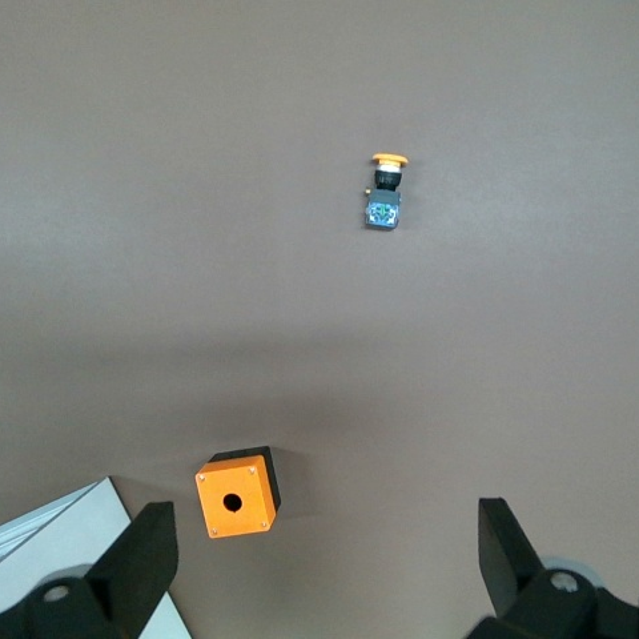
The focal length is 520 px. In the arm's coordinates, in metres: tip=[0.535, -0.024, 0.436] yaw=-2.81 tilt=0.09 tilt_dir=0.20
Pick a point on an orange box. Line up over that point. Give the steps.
Orange box: pixel (238, 486)
Going straight down, the gripper lands at: (383, 333)
Offset right in the image ≈ -0.160 m
Offset up in the image ≈ -0.164 m
Image right, in the arm's axes = (cos(yaw), sin(yaw)) = (cos(-2.81), sin(-2.81)) = (-0.946, -0.326)
Image up, in the arm's axes = (-sin(yaw), cos(yaw)) = (0.326, -0.946)
Move = offset right × image right + offset up × image up = -0.160 × (-0.946, -0.326) + (-0.164) × (0.326, -0.946) = (0.098, 0.207) m
New position = tip + move = (0.535, -0.024) + (0.098, 0.207) = (0.633, 0.183) m
Length of the move = √(0.098² + 0.207²) = 0.229 m
Already lined up (within 0.02 m)? 0.229 ≥ 0.02, so no
